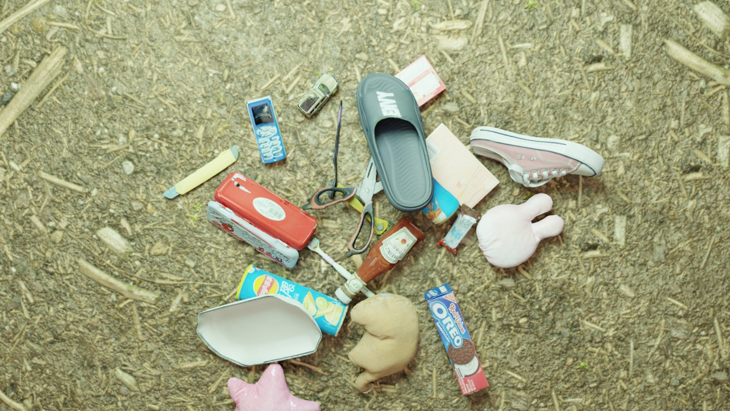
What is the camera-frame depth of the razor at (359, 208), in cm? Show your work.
Opposite edges: (355, 196), (381, 235)
True size across the line of sight ≈ 9.1 cm
Size in pixels = √((381 - 355)² + (235 - 196)²) = 47 px
Focal length ≈ 520 px
Distance = focal length · true size / size in pixels = 520 · 9.1 / 47 = 100.7 cm
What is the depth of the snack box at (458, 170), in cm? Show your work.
Opposite edges: (427, 137), (484, 197)
True size across the line of sight ≈ 15.8 cm
Size in pixels = √((484 - 427)² + (197 - 137)²) = 83 px
Distance = focal length · true size / size in pixels = 520 · 15.8 / 83 = 99.0 cm
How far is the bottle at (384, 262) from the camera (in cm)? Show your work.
Opposite edges: (415, 224), (339, 300)
True size across the line of sight ≈ 20.5 cm
Size in pixels = √((415 - 339)² + (300 - 224)²) = 107 px
Distance = focal length · true size / size in pixels = 520 · 20.5 / 107 = 99.6 cm
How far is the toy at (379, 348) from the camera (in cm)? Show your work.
Opposite edges: (366, 298), (366, 390)
True size across the line of sight ≈ 18.0 cm
Size in pixels = 390 - 298 = 92 px
Distance = focal length · true size / size in pixels = 520 · 18.0 / 92 = 101.7 cm
